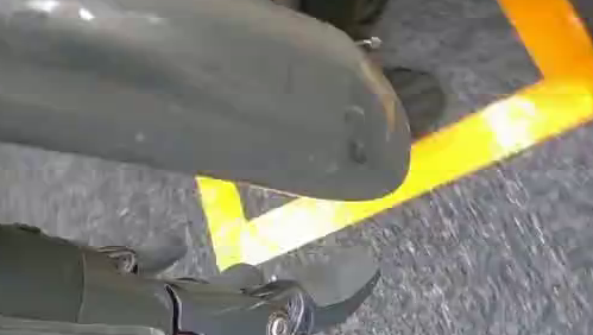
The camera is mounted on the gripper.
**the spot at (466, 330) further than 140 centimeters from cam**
No.

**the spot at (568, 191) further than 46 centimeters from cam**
Yes.

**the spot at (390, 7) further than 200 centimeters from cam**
No.

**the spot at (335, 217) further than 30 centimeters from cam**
Yes.

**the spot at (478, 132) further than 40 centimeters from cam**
Yes.

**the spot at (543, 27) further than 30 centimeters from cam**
Yes.

